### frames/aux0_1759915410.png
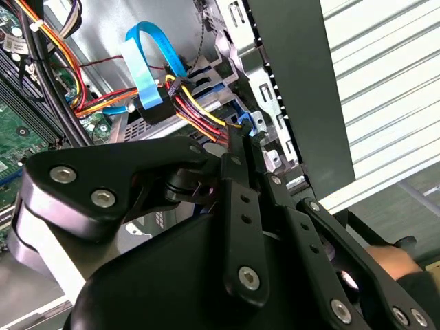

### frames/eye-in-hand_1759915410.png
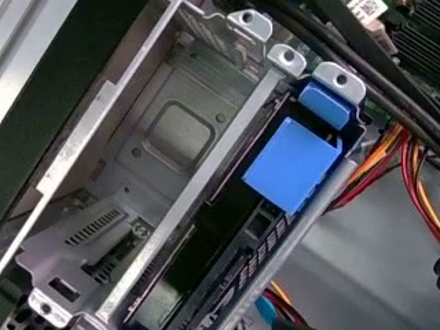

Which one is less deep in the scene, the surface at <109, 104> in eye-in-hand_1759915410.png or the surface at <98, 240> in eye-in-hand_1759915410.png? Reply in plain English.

It's the surface at <109, 104> in eye-in-hand_1759915410.png.

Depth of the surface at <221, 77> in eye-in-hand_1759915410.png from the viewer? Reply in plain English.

It's roughly 33.6 centimetres from the lens.

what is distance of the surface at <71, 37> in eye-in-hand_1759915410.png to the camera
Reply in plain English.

Roughly 16.7 centimetres from the viewpoint.

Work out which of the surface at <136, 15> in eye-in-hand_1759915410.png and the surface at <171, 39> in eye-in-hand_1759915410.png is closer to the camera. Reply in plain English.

The surface at <136, 15> in eye-in-hand_1759915410.png, by the look of it.

